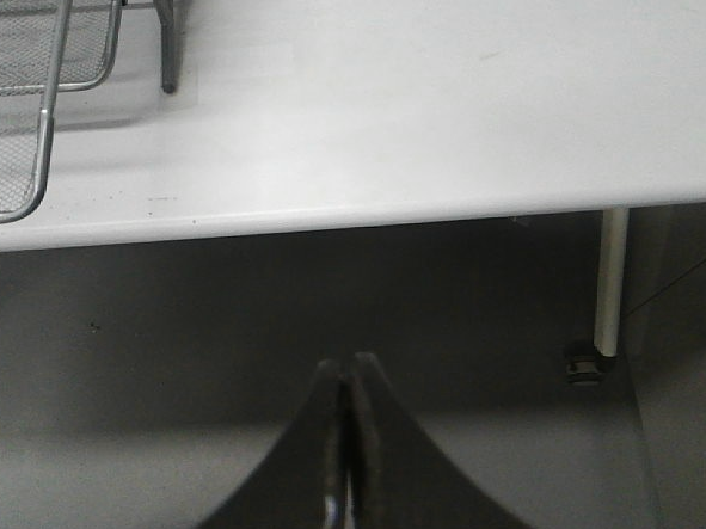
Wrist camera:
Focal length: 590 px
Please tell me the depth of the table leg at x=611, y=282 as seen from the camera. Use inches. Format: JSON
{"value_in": 35.1}

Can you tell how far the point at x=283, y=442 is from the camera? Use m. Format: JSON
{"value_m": 0.083}

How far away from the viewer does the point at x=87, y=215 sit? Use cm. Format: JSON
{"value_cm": 41.2}

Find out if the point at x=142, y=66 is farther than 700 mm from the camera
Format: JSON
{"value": false}

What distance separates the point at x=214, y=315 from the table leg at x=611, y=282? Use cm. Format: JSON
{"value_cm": 72.1}

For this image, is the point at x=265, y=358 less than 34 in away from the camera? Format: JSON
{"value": false}

